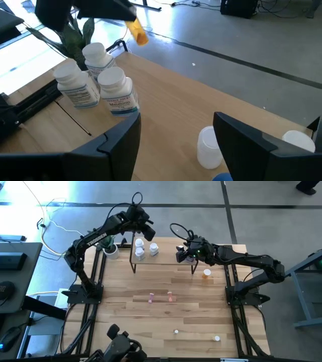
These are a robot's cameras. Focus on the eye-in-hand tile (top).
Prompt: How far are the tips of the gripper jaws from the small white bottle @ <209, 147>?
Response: ~8.5cm

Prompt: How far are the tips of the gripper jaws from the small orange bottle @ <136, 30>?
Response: ~21.2cm

